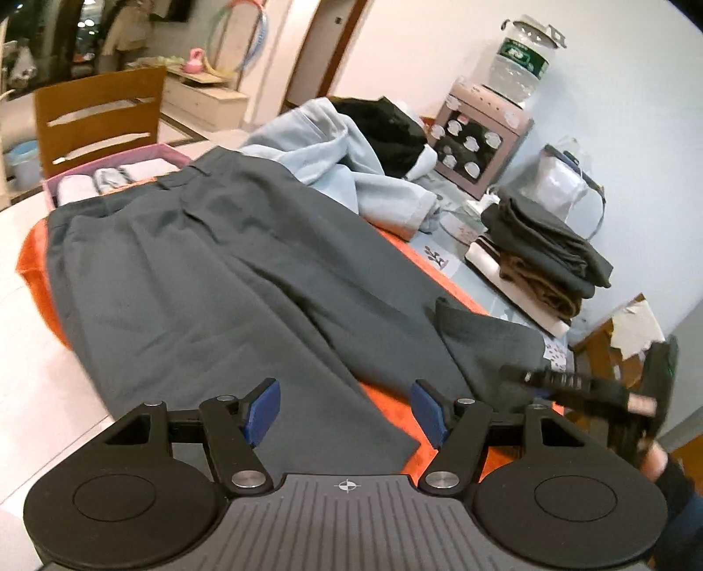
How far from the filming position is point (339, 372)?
32.4 centimetres

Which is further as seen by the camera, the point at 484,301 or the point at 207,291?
the point at 484,301

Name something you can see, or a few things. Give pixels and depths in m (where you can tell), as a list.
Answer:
- trousers (211, 281): 0.340 m
- wooden chair (101, 119): 0.623 m
- black garment (387, 128): 0.633 m
- light blue garment (352, 176): 0.570 m
- orange cloth (387, 402)
- water dispenser (483, 141)

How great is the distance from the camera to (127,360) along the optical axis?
0.250 m

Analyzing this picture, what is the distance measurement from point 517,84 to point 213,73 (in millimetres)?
3192

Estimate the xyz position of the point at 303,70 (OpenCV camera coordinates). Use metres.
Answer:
(-0.507, -2.767, 3.117)

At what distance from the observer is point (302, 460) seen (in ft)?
0.859

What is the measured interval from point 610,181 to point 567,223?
0.391m

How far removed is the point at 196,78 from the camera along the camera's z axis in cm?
243.2

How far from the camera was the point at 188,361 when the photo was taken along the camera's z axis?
0.920 feet

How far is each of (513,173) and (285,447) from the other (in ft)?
3.995

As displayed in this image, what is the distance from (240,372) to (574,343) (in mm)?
1339

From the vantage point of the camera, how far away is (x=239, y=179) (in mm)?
472

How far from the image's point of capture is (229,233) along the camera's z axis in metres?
0.411

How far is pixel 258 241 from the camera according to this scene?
16.97 inches

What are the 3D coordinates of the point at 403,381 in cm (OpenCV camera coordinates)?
(6.3, 8.4, 35.4)

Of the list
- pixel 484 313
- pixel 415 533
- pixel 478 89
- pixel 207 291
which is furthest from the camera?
pixel 478 89

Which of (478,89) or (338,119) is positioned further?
(478,89)
